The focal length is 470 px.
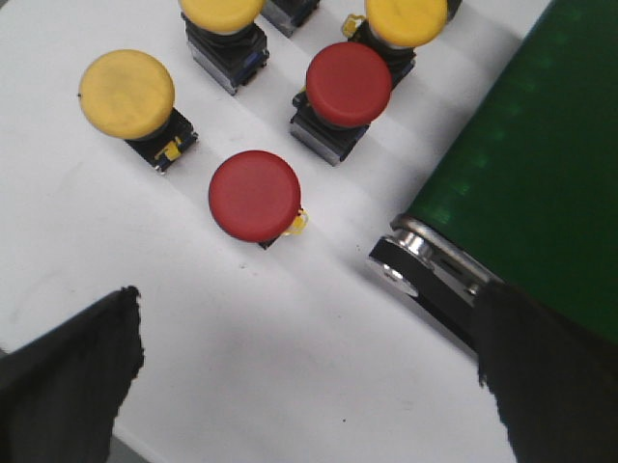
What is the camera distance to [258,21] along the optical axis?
0.285m

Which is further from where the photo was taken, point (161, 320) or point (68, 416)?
point (161, 320)

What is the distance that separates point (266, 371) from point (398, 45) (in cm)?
17.9

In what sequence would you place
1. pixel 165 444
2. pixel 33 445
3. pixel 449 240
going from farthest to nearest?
pixel 165 444
pixel 449 240
pixel 33 445

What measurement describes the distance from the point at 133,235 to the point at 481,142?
184 mm

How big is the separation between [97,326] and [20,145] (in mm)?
219

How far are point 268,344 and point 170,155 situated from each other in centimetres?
11.3

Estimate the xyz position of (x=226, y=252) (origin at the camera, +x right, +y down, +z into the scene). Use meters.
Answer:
(-0.046, 0.023, 0.263)

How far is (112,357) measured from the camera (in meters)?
0.090

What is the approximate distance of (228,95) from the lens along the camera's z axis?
10.86 inches

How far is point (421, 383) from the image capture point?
264mm

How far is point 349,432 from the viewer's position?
257 mm

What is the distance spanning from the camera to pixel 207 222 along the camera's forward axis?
0.264m

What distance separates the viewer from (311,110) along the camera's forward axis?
0.240m

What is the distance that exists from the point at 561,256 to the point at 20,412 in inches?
8.22

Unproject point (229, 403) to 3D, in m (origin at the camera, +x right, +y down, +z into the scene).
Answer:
(-0.043, 0.102, 0.252)

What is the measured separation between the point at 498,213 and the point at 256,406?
0.519 feet

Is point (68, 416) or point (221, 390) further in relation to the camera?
point (221, 390)

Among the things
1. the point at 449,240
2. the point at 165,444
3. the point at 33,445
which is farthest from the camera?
the point at 165,444

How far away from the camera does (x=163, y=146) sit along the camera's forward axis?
0.758 ft

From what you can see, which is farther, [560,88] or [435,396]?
[435,396]

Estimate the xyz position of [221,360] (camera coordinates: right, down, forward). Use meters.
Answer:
(-0.047, 0.080, 0.255)

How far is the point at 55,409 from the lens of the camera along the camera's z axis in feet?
0.232
